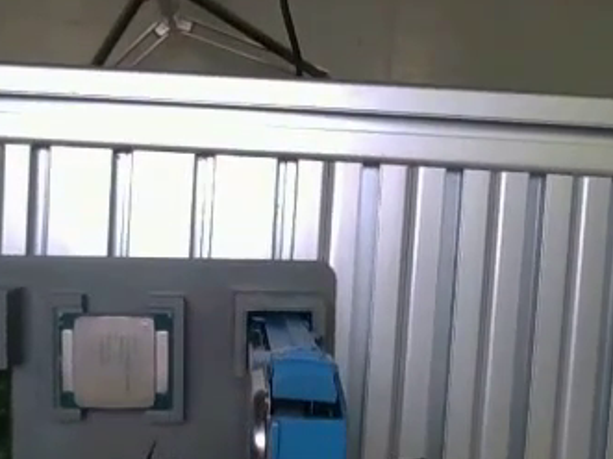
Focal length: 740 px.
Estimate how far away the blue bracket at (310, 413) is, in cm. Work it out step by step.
Actual size ~ 2.0 cm
Edge pixels: (271, 417), (344, 410)
Size in the image = sqrt((344 - 271)**2 + (417 - 410)**2) = 73 px
Depth = focal length * actual size / size in the image = 740 * 2.0 / 73 = 20.3 cm
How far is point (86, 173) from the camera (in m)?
0.348
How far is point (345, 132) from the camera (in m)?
0.347
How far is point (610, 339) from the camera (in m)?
0.352
